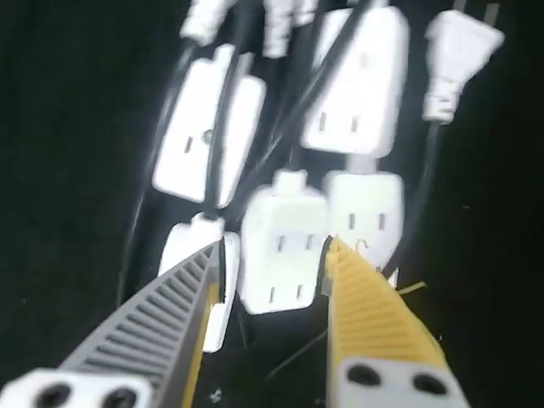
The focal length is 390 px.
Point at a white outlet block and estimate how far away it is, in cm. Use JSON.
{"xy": [285, 256], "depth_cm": 14.0}
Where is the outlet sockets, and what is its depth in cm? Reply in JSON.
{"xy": [357, 94], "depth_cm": 13.9}
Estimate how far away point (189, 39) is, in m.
0.144
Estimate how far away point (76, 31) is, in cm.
15.3
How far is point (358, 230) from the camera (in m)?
0.151
